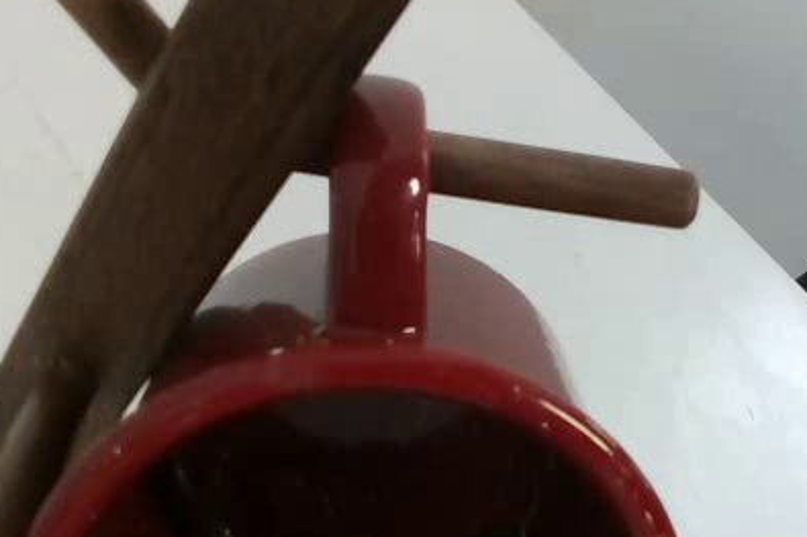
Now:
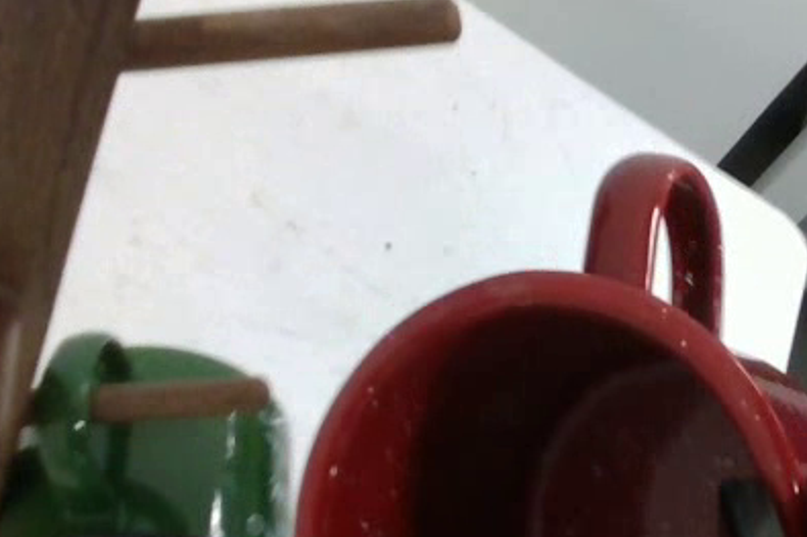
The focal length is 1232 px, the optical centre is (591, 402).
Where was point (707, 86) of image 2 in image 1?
[792, 209]
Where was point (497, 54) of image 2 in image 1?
[612, 135]
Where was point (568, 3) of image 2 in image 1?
[673, 101]
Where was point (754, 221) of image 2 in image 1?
out of view
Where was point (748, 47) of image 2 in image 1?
out of view
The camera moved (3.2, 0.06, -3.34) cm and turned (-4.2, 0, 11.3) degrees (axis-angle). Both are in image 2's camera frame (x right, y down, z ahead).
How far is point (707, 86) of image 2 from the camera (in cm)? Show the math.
Match in image 1: (792, 209)
Lens distortion: small
Corrected for the turn = (792, 209) rotated by (4.2, 0, -11.3) degrees = (744, 79)
Parallax in x = 744 - 707 = 37 px
Pixels from centre = 744 - 591 = 153 px
Depth = (focal length * move right - pixels from centre * move ahead) / parallax = (1232 * 3.2 - 153 * (-3.34)) / 37 = (3942.4 - (-511.02)) / 37 = 4453.42 / 37 = 120.4 cm
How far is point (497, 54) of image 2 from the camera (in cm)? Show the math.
Match in image 1: (612, 135)
Lens distortion: small
Corrected for the turn = (612, 135) rotated by (4.2, 0, -11.3) degrees = (550, 40)
Parallax in x = 550 - 497 = 53 px
Pixels from centre = 550 - 591 = -41 px
Depth = (focal length * move right - pixels from centre * move ahead) / parallax = (1232 * 3.2 - (-41) * (-3.34)) / 53 = (3942.4 - 136.94) / 53 = 3805.46 / 53 = 71.8 cm
